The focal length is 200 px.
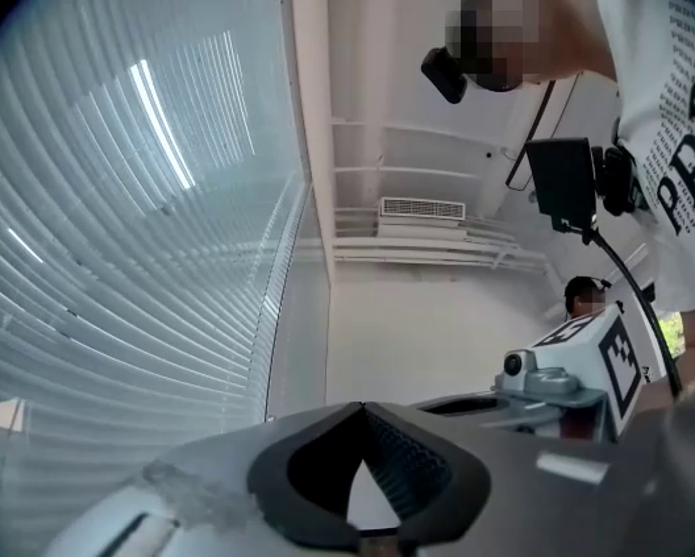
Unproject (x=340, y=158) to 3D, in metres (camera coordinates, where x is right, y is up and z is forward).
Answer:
(-0.085, 1.318, 2.030)

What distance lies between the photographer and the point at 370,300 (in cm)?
222.9

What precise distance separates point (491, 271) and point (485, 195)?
1.066 metres

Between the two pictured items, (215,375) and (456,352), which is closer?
(215,375)

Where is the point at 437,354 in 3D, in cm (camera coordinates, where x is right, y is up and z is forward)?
(94.9, -79.5, 187.5)

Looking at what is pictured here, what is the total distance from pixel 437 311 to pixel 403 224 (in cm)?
107.6

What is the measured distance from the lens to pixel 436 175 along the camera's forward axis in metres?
2.094

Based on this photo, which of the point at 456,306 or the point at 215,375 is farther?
the point at 456,306

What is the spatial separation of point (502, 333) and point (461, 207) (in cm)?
159.1

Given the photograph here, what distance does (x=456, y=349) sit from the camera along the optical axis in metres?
1.900

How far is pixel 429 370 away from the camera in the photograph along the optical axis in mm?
1793

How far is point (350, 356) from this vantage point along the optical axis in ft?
6.202

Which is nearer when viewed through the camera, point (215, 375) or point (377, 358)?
point (215, 375)

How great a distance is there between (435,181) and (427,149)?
15.56 inches

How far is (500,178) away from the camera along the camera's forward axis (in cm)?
198.8

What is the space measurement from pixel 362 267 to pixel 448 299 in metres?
1.126

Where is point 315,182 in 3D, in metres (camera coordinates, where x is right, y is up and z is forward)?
(-0.215, 0.642, 1.263)

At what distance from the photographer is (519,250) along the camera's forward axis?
2.186m

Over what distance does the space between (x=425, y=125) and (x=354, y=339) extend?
233.2 cm

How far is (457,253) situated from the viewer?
87.76 inches

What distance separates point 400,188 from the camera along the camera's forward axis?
88.80 inches
